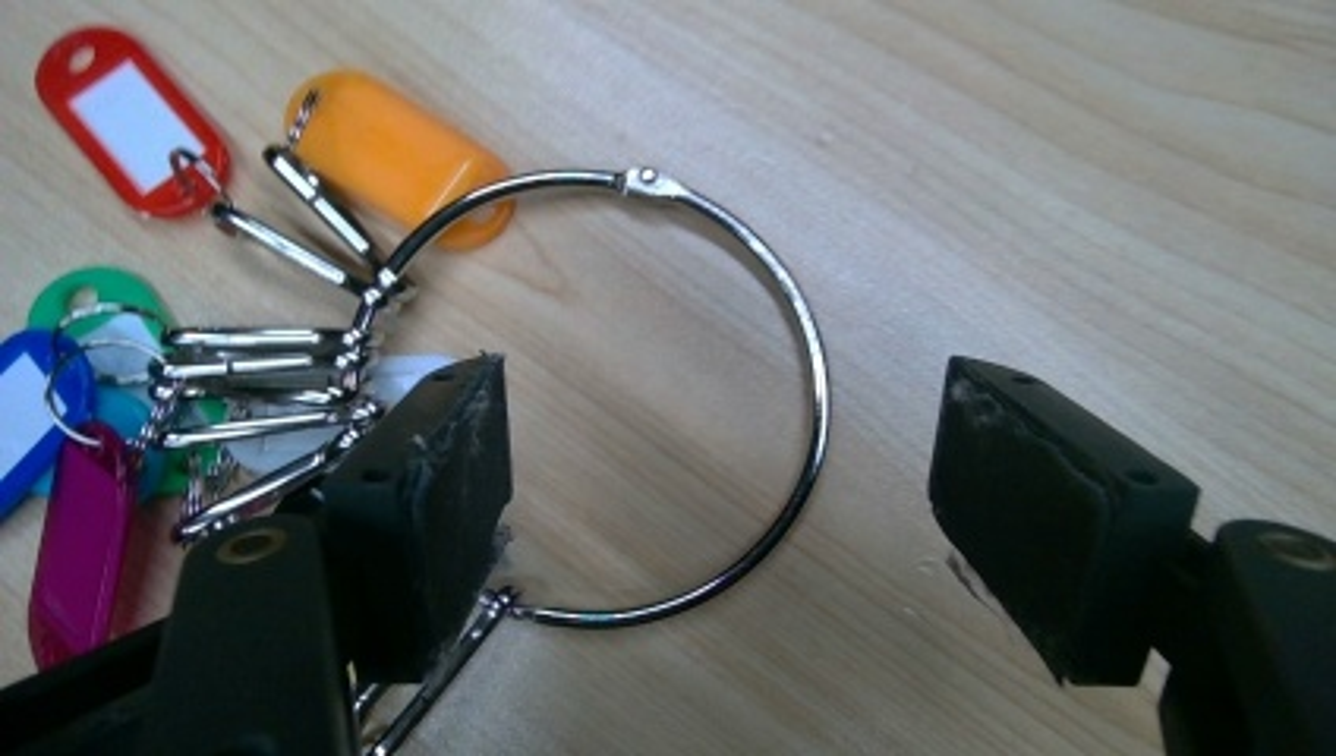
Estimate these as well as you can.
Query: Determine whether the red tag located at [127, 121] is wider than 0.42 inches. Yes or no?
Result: yes
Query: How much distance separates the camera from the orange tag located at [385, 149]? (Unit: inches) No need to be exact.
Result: 5 inches
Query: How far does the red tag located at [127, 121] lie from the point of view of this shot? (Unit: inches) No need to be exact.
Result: 5 inches
